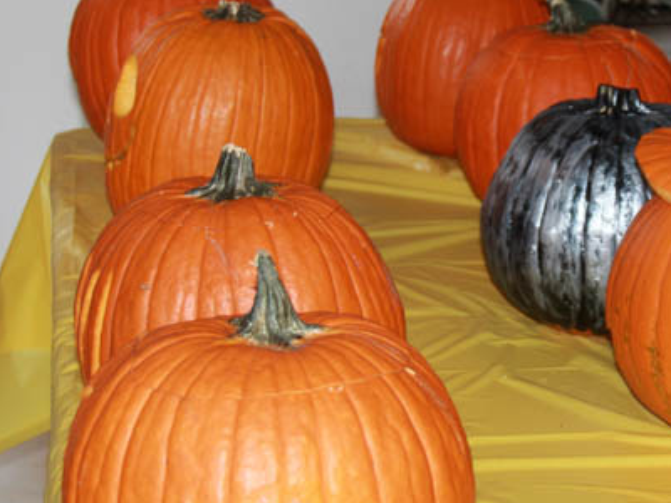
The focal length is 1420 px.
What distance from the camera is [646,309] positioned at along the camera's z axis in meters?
1.34

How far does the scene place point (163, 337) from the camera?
110 centimetres

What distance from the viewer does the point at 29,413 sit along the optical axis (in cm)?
255

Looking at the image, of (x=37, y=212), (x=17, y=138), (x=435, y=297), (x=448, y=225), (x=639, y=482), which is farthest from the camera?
(x=17, y=138)

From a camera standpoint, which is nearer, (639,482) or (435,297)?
(639,482)

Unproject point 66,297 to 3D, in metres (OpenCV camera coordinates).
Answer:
(-0.33, 0.06, 1.80)

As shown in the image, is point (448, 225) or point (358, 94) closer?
point (448, 225)

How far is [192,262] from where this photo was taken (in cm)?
131

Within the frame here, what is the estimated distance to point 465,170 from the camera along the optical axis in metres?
2.05

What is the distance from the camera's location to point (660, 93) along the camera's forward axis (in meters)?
1.92

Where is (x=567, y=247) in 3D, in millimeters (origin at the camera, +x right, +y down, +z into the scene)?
(252, -5, 1528)

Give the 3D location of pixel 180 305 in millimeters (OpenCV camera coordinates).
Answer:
(-141, 50, 1311)

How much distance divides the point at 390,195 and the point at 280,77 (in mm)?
450

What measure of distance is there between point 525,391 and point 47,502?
489 mm

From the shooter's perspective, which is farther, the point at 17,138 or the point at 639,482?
the point at 17,138

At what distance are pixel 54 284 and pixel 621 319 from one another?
2.75 feet

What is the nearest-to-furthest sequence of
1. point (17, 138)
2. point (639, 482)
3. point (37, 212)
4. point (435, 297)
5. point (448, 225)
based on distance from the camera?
point (639, 482) → point (435, 297) → point (448, 225) → point (37, 212) → point (17, 138)

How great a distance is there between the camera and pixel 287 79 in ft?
6.19

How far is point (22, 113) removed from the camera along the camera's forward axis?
3.17 meters

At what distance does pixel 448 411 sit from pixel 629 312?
369 mm

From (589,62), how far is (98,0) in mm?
865

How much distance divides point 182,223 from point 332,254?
0.14 m

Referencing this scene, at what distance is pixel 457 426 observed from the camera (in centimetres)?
107
